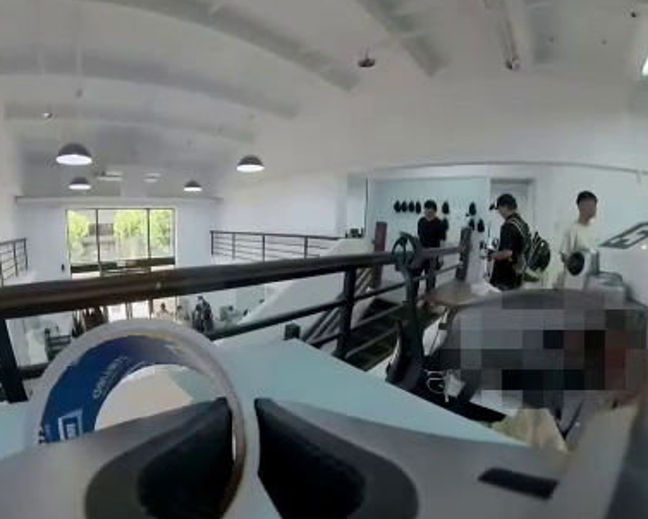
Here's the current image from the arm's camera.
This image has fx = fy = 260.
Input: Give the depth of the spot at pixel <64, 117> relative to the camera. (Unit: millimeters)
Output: 2732 mm.
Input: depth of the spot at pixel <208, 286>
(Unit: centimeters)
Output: 71.9 cm.
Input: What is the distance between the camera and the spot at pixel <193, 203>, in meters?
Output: 5.964 m.
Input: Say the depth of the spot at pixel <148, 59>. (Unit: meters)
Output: 2.689 m.
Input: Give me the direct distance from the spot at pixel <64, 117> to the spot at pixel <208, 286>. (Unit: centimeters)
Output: 519.6 cm.
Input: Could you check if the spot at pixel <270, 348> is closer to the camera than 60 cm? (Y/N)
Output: N.
